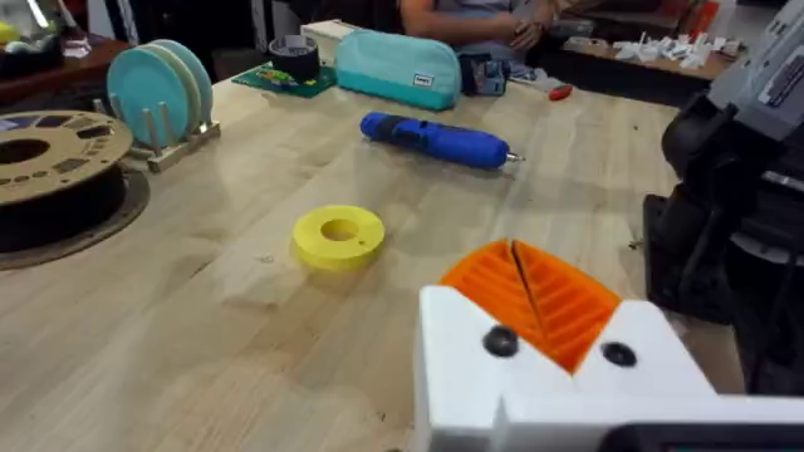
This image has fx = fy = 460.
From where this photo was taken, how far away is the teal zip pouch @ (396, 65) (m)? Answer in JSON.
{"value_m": 0.768}

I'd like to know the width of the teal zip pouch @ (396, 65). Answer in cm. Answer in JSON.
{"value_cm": 10.6}

